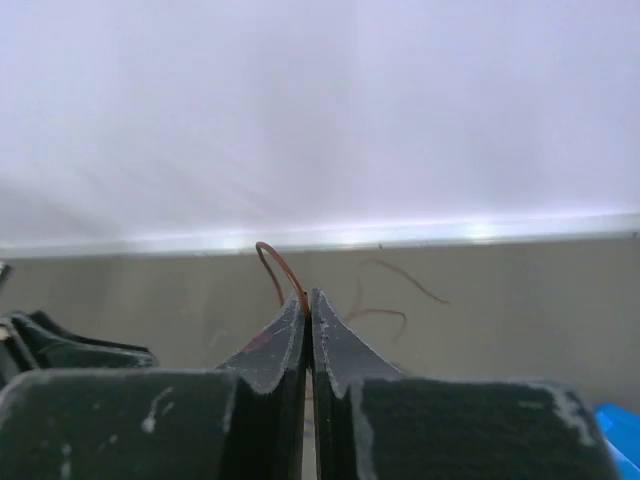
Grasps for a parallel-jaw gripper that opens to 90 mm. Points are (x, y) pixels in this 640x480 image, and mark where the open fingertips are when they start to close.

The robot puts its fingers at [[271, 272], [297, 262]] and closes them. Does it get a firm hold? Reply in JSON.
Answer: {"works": true}

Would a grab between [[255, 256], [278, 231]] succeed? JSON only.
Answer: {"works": false, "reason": "slips"}

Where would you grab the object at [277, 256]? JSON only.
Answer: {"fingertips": [[272, 280], [295, 252]]}

